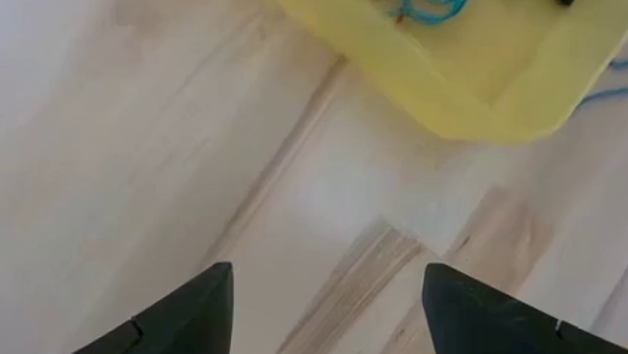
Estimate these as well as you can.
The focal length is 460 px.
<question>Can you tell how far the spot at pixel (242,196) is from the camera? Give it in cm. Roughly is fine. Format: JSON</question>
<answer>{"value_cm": 22}</answer>
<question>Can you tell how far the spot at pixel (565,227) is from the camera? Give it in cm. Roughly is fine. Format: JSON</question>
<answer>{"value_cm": 25}</answer>
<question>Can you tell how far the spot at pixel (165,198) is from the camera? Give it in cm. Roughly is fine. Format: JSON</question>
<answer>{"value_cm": 22}</answer>
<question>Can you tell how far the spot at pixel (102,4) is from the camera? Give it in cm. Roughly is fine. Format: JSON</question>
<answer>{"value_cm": 22}</answer>
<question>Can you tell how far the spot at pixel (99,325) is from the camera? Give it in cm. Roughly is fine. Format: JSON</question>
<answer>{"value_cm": 21}</answer>
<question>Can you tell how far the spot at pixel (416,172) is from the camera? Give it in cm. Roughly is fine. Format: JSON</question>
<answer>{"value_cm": 24}</answer>
